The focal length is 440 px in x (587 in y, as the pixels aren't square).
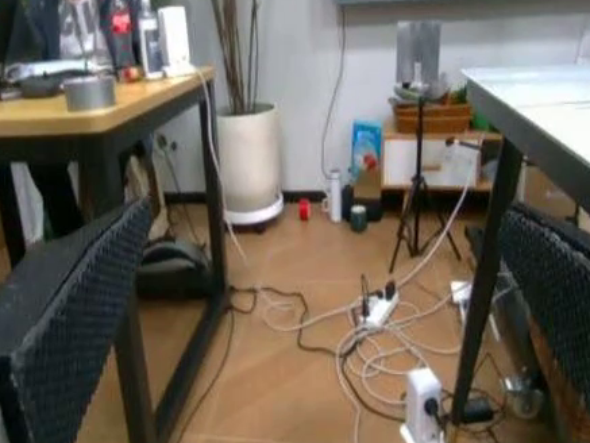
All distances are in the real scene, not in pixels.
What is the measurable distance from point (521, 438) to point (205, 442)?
2.878 ft

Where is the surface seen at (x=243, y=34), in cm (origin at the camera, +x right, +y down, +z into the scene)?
(-29.7, -81.8, 252.9)

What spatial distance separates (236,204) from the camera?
2.33m

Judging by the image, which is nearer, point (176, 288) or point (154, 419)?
point (154, 419)

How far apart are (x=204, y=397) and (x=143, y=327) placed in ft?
1.51

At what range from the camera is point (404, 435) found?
1228 millimetres

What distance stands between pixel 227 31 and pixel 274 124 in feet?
1.43

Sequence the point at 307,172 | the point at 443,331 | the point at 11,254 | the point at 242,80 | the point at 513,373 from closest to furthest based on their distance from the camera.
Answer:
the point at 513,373
the point at 443,331
the point at 11,254
the point at 242,80
the point at 307,172

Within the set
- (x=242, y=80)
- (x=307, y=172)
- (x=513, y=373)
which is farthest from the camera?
(x=307, y=172)

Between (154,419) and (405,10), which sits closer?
(154,419)

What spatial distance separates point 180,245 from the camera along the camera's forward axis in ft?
5.76

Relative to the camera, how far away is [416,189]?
2.03m

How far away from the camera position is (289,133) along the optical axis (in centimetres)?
266.6

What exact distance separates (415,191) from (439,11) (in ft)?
2.81

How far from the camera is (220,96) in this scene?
2.67 metres

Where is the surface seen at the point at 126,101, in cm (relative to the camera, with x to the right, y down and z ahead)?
(-38.6, -20.6, 99.4)

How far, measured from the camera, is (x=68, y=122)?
2.903 feet

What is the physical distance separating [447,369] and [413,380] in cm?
34.1

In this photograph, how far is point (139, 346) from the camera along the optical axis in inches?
42.08

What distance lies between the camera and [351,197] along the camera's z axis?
2.47m

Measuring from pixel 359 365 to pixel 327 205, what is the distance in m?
1.23

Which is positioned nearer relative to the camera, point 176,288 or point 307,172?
point 176,288

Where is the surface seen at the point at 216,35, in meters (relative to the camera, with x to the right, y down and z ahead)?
(-0.464, -0.829, 2.580)
